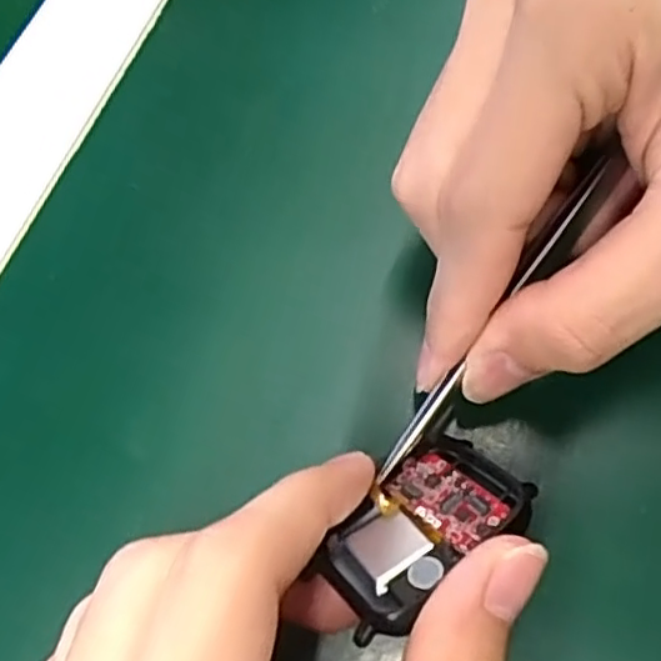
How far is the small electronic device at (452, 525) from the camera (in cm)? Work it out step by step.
Opposite edges: (354, 640), (533, 484)
Real size ≈ 5.3 cm
Apparent size = √((533 − 354)² + (640 − 484)²) = 237 px
Focal length ≈ 750 px
Depth = focal length × real size ÷ apparent size = 750 × 5.3 ÷ 237 = 16.8 cm
